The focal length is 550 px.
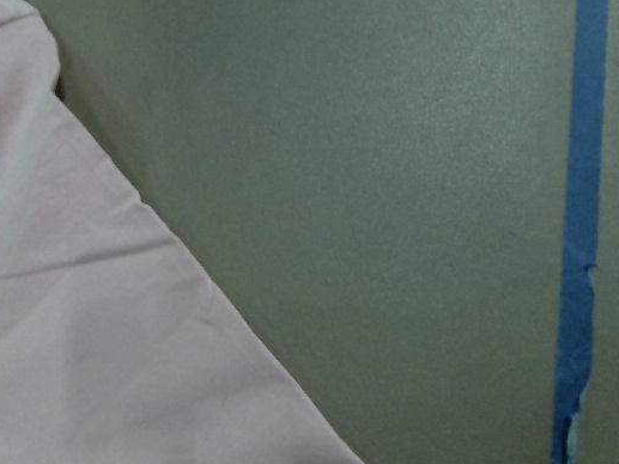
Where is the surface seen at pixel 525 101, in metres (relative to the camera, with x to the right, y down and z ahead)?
(0.070, -0.043, 0.181)

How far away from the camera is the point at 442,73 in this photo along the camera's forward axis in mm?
185

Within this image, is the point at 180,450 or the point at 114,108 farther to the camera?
the point at 114,108

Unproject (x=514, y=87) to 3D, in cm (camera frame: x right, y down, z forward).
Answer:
(6.7, -4.7, 18.2)

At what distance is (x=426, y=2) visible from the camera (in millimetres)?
190

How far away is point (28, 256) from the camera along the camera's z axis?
0.182m

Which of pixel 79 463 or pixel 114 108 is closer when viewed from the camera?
pixel 79 463

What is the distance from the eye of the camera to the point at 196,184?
0.183 meters

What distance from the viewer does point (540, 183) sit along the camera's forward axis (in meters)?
0.176

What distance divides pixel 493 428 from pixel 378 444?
0.111ft

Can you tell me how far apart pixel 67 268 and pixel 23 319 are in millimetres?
22

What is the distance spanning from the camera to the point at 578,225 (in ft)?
0.569

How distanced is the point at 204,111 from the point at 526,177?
108mm

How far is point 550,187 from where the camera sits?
0.577ft

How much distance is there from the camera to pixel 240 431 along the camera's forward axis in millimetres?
168

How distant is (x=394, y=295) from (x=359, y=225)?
0.025 m

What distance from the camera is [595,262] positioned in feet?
0.561

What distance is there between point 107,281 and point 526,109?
0.483ft

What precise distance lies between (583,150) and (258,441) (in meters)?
0.136

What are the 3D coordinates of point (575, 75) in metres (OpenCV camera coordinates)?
(0.086, -0.051, 0.182)
